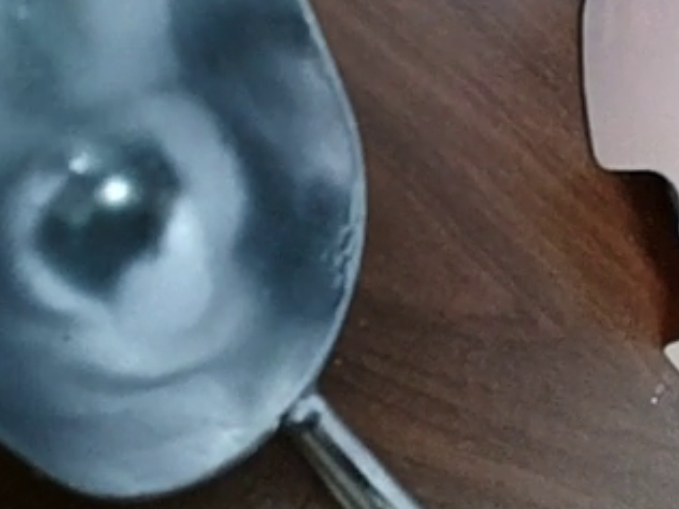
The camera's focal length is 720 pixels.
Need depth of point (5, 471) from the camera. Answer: 97 mm.
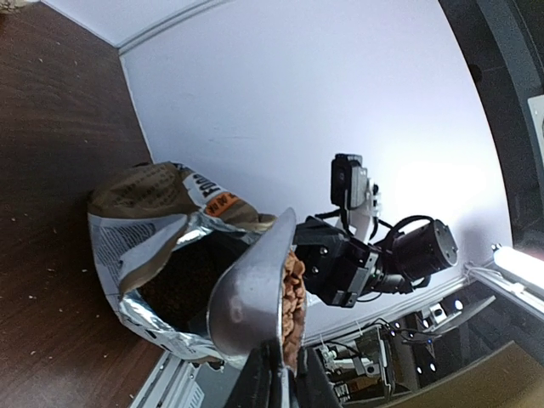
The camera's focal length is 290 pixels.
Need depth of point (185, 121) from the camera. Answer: 713 mm.
